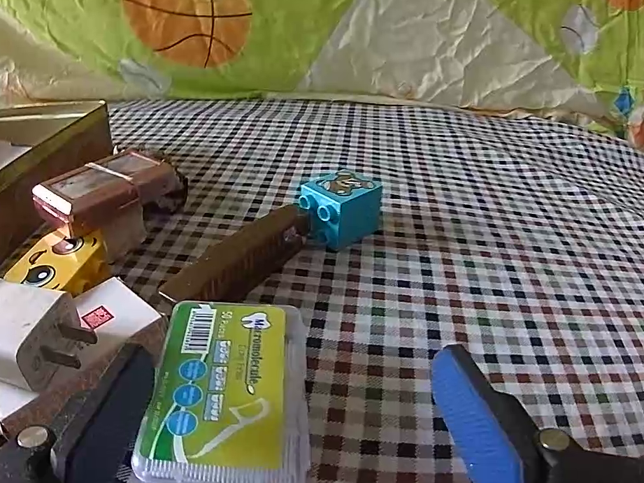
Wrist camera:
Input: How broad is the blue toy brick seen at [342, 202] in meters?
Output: 0.045
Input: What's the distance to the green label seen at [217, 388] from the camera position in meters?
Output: 0.131
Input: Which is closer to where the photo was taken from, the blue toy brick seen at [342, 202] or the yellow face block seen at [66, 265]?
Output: yellow face block
